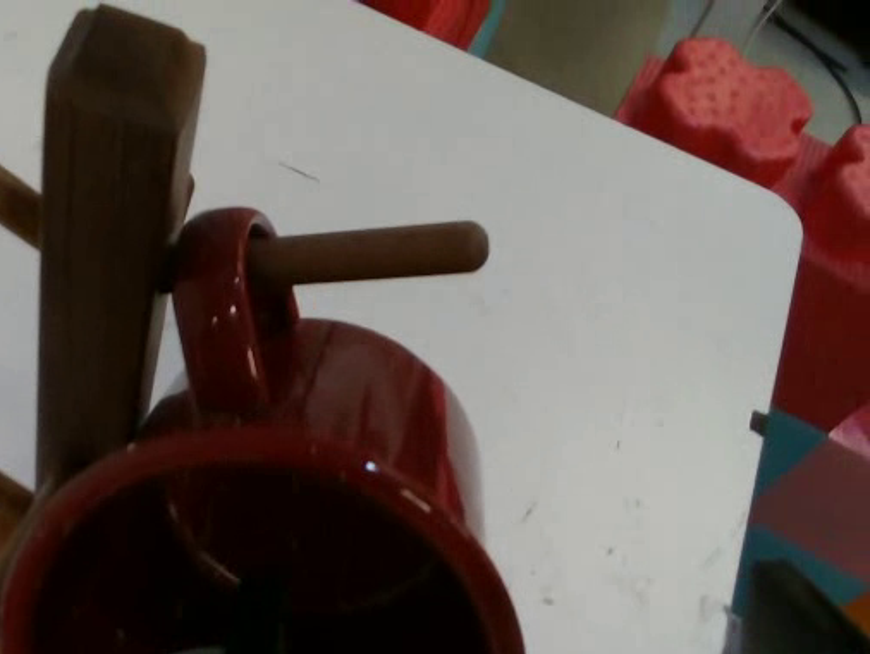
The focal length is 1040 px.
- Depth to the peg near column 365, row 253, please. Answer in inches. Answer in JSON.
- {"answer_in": 7.3}
